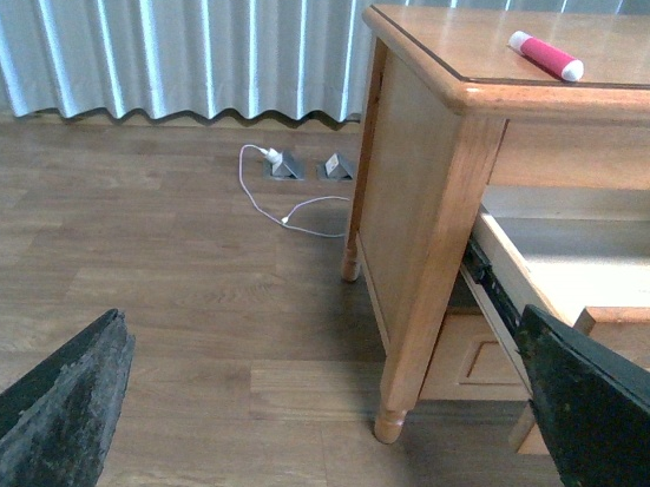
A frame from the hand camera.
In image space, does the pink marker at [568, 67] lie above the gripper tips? Yes.
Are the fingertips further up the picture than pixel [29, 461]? Yes.
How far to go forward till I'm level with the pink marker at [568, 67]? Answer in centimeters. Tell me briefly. Roughly 29.2 centimeters.
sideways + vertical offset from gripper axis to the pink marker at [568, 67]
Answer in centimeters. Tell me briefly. Just 21.6 centimeters right and 0.2 centimeters up.
